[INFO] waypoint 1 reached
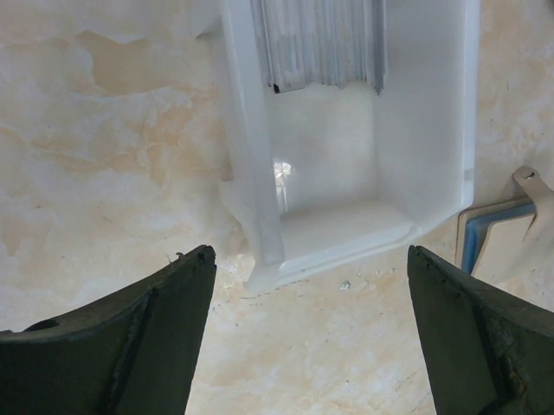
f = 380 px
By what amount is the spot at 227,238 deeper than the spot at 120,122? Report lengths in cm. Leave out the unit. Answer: 3.6
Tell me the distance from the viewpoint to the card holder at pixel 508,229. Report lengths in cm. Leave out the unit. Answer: 27.8
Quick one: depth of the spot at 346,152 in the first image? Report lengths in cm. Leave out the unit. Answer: 24.8
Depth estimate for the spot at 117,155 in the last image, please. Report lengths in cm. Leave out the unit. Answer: 20.2
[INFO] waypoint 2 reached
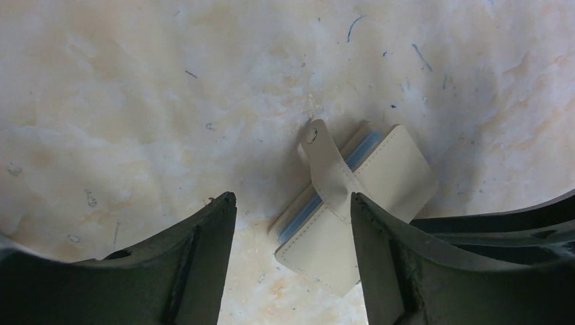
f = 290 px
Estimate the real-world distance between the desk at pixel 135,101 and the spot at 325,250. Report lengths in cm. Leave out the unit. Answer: 13.9
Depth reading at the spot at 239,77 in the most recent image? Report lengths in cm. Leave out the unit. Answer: 17.4
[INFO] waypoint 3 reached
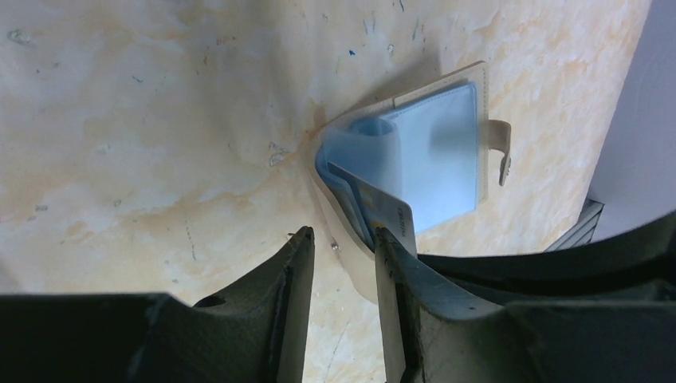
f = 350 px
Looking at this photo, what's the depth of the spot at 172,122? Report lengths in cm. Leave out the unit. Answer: 13.3
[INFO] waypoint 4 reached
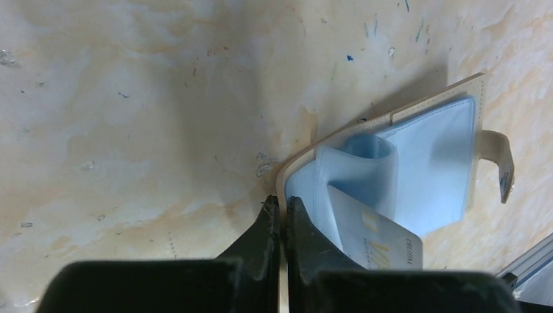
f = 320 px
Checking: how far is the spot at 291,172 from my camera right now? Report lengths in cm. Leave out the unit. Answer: 15.0
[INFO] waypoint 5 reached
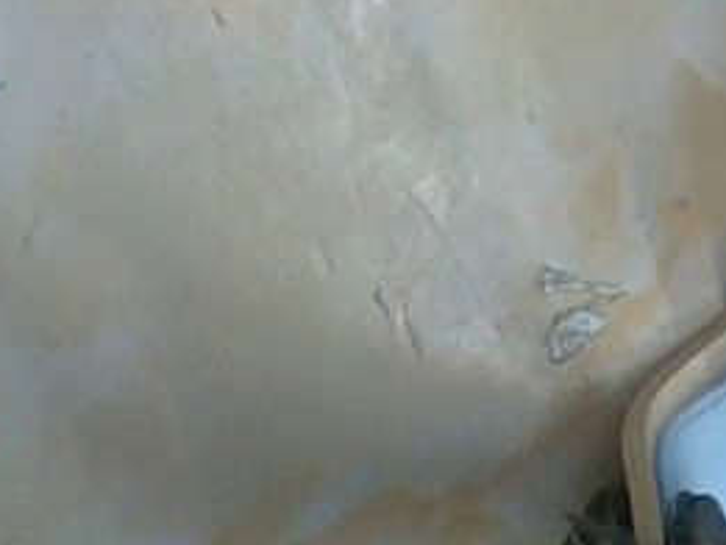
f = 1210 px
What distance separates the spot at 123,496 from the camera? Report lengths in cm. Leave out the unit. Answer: 12.8
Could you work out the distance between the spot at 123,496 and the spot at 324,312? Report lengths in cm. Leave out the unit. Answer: 2.7
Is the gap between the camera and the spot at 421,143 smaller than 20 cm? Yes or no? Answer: Yes.
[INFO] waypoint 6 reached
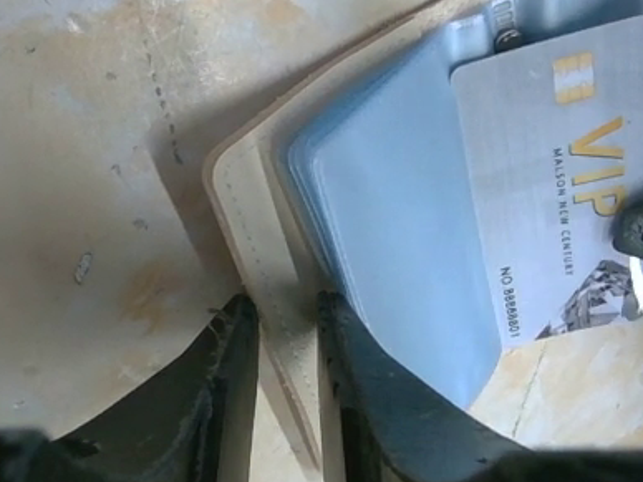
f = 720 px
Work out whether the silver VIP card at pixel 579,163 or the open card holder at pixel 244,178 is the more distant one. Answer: silver VIP card
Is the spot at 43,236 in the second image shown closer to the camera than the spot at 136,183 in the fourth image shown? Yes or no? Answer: No.
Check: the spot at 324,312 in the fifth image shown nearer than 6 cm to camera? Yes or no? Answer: No.
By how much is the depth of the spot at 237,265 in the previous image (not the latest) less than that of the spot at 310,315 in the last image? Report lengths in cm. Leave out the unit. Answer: 2.7
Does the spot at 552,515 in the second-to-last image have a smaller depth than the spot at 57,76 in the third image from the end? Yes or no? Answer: No.
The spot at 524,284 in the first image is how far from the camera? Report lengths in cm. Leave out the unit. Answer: 35.9
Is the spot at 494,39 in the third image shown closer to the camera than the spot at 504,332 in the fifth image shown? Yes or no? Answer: No.
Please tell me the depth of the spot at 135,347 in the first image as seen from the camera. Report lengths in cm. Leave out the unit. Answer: 8.5
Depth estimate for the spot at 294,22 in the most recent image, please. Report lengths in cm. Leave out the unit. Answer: 13.4
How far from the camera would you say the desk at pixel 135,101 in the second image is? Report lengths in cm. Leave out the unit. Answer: 16.2
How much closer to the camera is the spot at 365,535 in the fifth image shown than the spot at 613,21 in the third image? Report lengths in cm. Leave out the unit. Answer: 19.2
